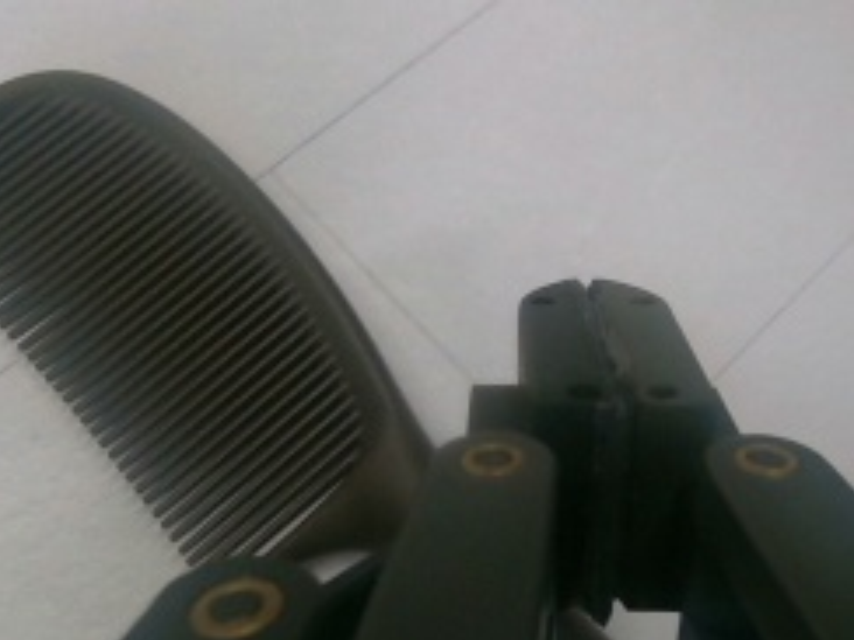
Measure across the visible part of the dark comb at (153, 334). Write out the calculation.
Physical size ≈ 5.2 cm
Endpoints: (70, 408), (283, 221)
Apparent size = √((283 - 70)² + (408 - 221)²) = 283 px
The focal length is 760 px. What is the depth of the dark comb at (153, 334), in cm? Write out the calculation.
Distance from the camera = focal length · physical size / apparent size = 760 · 5.2 / 283 = 14.0 cm
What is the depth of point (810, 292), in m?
0.162
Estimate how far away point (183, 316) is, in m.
0.141
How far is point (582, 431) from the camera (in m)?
0.089
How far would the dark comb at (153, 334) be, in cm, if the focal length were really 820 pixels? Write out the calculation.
Distance from the camera = focal length · physical size / apparent size = 820 · 5.2 / 283 = 15.1 cm
